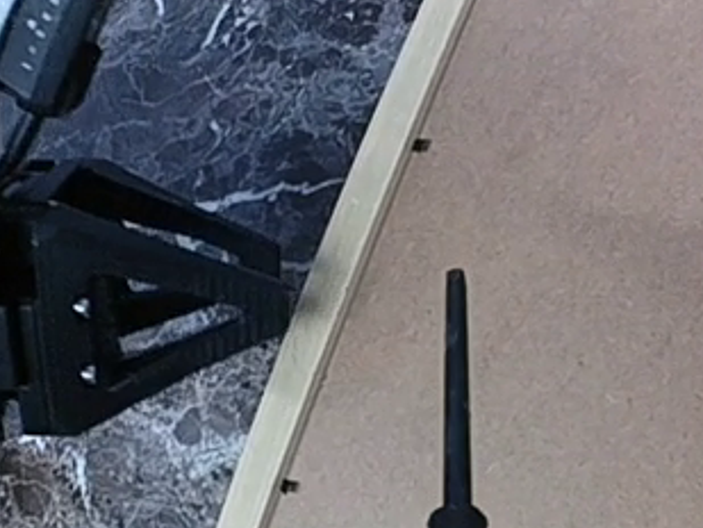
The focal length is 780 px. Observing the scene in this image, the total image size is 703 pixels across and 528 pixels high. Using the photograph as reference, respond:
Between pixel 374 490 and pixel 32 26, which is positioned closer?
pixel 32 26

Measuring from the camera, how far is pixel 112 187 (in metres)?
0.263

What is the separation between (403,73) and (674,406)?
14.8 centimetres

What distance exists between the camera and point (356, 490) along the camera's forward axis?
23.9 cm

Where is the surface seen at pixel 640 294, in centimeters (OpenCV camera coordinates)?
(7.8, 0.8, 20.2)

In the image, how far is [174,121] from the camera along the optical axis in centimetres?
37.5

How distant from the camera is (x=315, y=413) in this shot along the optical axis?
25.6 cm

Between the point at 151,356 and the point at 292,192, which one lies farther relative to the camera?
the point at 292,192

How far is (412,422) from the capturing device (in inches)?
9.19

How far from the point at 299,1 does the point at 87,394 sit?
0.209m

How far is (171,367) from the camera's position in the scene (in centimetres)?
23.1

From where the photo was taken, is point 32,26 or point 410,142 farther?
point 410,142

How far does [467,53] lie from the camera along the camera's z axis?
25.8 centimetres

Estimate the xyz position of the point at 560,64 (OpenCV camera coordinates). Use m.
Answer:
(0.065, -0.063, 0.235)

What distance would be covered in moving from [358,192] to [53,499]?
228 mm

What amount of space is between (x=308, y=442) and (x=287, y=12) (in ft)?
0.656

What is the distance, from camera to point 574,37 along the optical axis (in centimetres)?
23.5

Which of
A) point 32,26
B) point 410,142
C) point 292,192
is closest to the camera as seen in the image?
point 32,26

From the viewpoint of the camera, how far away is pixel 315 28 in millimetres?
335

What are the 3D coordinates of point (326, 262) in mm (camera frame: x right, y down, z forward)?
(-9, 0, 267)

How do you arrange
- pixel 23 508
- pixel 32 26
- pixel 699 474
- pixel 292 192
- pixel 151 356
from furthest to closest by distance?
pixel 23 508
pixel 292 192
pixel 151 356
pixel 32 26
pixel 699 474

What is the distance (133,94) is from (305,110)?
131 mm
